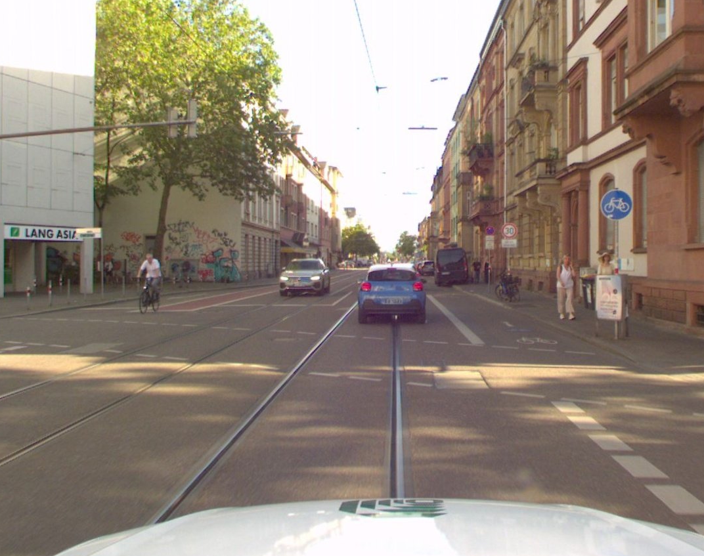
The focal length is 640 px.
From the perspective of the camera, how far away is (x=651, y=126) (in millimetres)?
13432

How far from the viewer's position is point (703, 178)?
1296 cm

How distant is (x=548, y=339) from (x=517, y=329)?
6.00 ft

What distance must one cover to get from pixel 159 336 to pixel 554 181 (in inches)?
668

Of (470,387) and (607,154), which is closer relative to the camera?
(470,387)

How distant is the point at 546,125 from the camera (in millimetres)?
27497

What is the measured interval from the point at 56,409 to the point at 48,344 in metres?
5.73

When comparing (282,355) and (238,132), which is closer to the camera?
(282,355)

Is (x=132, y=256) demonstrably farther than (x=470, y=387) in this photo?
Yes

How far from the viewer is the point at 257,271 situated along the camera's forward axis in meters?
51.8

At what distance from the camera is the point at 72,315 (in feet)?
65.6

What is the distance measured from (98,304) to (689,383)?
22.5 metres

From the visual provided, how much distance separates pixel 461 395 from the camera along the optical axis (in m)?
7.37

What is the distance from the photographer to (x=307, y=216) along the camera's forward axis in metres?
80.0

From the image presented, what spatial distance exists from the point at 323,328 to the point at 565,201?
43.7 ft

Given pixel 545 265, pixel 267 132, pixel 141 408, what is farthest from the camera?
pixel 267 132

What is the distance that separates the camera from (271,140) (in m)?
39.7

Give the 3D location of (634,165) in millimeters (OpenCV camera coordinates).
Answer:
(8027, -3147, 17524)

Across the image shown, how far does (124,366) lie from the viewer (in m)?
9.54

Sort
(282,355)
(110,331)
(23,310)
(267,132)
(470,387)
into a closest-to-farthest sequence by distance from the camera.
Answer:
(470,387) → (282,355) → (110,331) → (23,310) → (267,132)

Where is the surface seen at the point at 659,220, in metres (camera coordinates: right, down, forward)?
(7.31, -1.33, 14.62)

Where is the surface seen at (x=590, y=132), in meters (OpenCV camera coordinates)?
(8.31, -4.94, 21.39)

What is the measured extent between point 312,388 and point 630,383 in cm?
402
